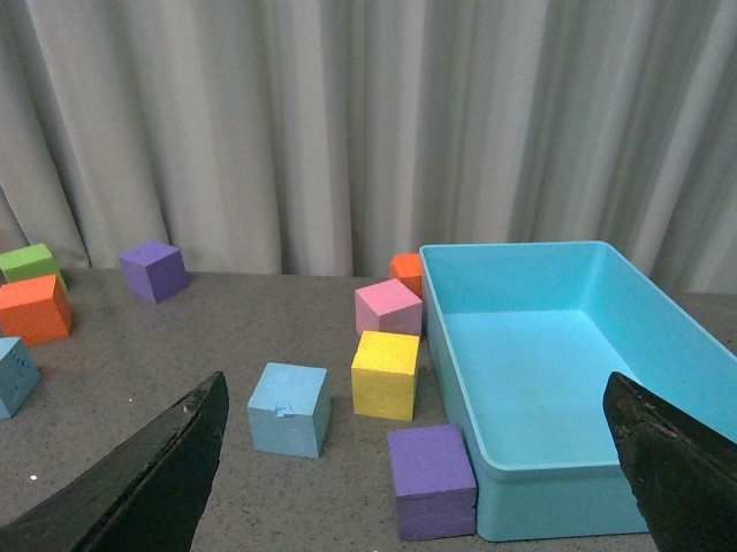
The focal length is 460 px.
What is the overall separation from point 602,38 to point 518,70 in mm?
116

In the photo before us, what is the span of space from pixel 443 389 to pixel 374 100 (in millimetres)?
401

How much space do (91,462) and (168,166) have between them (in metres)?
0.42

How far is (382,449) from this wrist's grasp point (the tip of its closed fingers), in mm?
359

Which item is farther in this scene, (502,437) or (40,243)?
(40,243)

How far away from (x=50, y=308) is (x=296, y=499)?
400mm

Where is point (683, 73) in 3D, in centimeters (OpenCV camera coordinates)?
(41.3, -27.4, 59.6)

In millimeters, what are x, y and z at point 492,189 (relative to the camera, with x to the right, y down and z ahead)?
(180, -135, 670)

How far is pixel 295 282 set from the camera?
701 mm

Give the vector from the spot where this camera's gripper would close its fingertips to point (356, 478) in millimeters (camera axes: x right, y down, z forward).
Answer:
(-19, 152, 303)

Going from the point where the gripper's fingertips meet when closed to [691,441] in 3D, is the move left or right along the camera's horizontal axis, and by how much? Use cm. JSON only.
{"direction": "right", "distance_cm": 4.6}

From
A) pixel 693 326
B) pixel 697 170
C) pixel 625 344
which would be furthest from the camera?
pixel 697 170

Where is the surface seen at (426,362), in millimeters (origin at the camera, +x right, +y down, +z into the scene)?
(67, 95, 536)

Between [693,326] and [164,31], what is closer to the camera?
[693,326]

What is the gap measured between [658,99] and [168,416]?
74.2cm

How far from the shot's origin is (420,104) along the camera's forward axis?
60.2 centimetres

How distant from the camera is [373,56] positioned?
0.60 meters

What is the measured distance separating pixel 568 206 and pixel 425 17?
1.114 ft

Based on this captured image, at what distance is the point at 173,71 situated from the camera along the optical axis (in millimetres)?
586

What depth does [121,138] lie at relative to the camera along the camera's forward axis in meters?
0.61

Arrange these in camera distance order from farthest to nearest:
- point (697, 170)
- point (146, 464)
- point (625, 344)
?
point (697, 170) → point (625, 344) → point (146, 464)

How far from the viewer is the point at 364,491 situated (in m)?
0.39

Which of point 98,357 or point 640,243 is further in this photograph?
point 640,243

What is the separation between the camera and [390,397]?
1.474 ft

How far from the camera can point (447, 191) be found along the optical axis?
702 mm

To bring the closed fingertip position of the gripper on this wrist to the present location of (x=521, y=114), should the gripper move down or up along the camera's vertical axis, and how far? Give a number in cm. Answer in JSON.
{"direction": "up", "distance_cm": 24.3}

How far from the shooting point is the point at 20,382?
0.47 meters
